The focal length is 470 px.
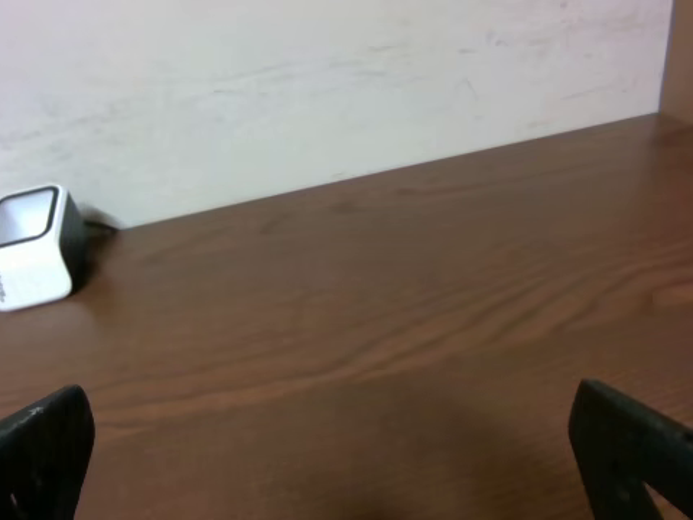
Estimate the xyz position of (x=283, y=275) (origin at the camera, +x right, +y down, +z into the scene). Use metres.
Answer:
(-0.059, 0.014, 0.438)

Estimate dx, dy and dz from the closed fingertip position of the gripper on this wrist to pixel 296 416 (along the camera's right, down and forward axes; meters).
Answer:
(-0.027, 0.065, 0.202)

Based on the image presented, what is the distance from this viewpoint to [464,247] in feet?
1.423

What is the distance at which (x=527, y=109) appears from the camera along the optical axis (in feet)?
1.957

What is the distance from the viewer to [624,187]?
1.586 feet

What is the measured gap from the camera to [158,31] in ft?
1.565

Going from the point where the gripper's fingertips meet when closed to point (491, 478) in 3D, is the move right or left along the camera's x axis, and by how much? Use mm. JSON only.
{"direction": "right", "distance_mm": 79}

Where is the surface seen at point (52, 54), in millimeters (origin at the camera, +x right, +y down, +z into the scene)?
(-308, -215, 471)

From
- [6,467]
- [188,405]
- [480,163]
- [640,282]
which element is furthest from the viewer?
[480,163]

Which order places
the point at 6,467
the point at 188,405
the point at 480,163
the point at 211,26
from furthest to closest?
1. the point at 480,163
2. the point at 211,26
3. the point at 188,405
4. the point at 6,467

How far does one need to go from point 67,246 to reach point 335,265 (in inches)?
10.87

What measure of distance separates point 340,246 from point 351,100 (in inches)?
7.49

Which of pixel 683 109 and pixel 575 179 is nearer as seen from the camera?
pixel 575 179

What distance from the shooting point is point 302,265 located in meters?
0.448

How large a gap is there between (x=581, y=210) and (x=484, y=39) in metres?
0.233

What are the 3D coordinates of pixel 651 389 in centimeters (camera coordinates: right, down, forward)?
(17.6, 7.5, 27.7)

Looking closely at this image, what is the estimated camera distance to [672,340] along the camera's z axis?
306mm

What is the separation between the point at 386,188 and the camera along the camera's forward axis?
566 millimetres

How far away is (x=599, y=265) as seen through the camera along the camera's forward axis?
38.2cm

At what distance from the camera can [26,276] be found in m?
0.436

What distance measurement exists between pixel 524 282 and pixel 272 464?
23.6 cm

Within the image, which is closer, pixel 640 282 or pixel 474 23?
pixel 640 282

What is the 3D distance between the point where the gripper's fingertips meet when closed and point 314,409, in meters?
0.214

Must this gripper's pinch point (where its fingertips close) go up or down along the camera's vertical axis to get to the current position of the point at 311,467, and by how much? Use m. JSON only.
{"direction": "down", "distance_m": 0.083}

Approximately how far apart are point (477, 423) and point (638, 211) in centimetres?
29.1

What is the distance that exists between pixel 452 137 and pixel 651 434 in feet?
1.829
